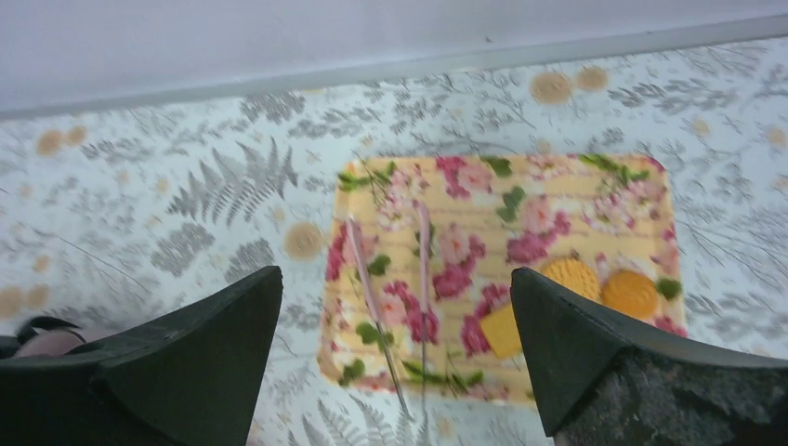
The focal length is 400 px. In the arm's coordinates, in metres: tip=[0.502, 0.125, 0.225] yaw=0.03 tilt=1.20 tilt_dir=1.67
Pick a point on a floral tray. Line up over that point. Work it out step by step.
Floral tray: pixel (523, 209)
Going straight down, the gripper lands at: (445, 323)
Gap right in the picture ≈ 0.075 m
Gap up in the picture ≈ 0.099 m
Picture right, in the arm's axes = (cos(yaw), sin(yaw)) = (cos(0.03), sin(0.03)) = (1.000, 0.030)
Picture up, in the arm's axes = (-sin(yaw), cos(yaw)) = (-0.030, 1.000)
Move = gap right × picture right + gap up × picture up = 0.075 × (1.000, 0.030) + 0.099 × (-0.030, 1.000) = (0.072, 0.101) m
Goal = tip + move = (0.502, 0.125) + (0.072, 0.101) = (0.574, 0.226) m
Length of the move = √(0.072² + 0.101²) = 0.124 m
Lined up before the move (within 0.02 m)? 0.124 ≥ 0.02, so no
